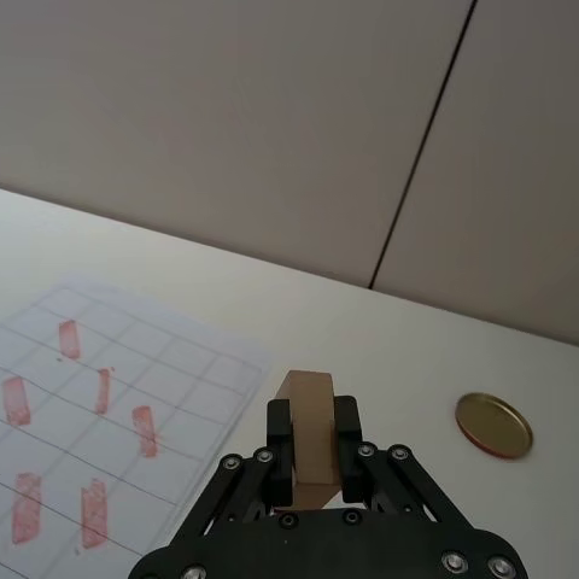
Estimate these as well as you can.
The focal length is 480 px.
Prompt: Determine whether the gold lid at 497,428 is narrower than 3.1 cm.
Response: No.

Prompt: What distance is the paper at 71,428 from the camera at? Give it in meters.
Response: Roughly 0.302 m.

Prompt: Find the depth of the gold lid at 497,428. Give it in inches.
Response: Roughly 15.3 in.

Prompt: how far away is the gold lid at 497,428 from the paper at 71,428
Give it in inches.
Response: Roughly 12.6 in.

